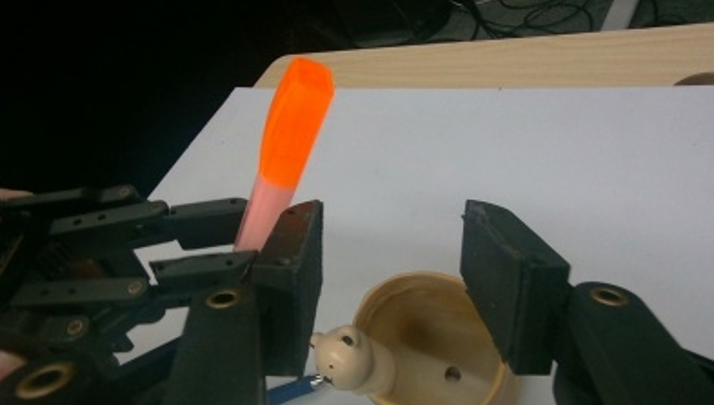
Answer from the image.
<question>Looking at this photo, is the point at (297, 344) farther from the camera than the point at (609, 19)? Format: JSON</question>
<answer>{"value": false}</answer>
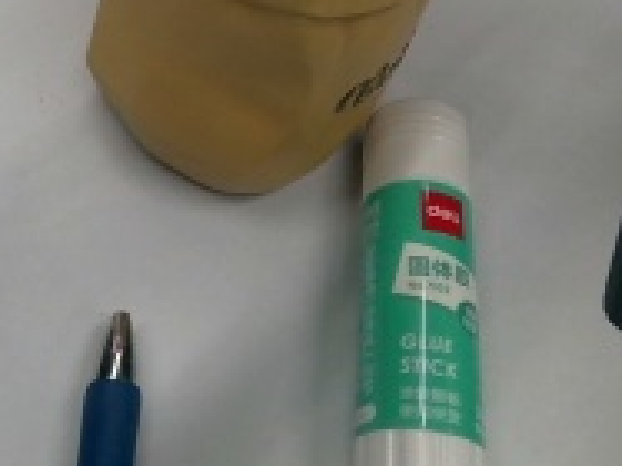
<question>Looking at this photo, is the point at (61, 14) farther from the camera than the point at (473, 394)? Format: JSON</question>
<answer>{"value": true}</answer>
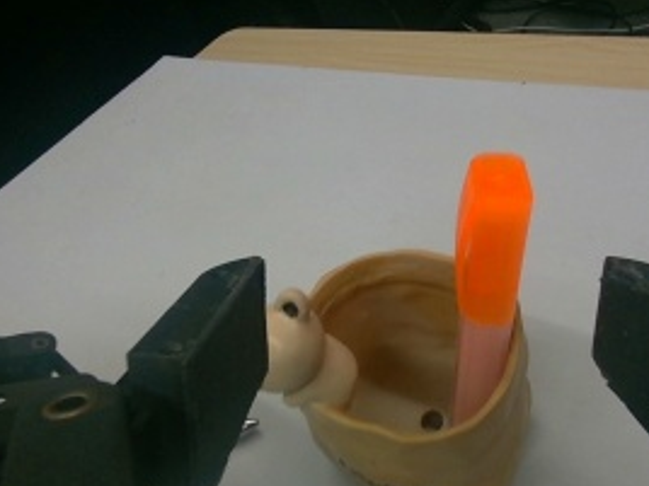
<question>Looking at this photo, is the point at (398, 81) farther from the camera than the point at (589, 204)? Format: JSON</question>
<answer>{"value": true}</answer>
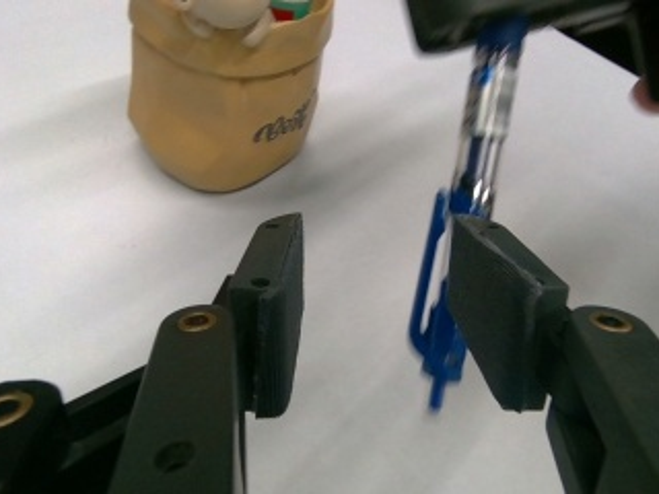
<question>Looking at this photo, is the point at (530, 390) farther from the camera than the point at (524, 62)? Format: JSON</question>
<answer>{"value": false}</answer>
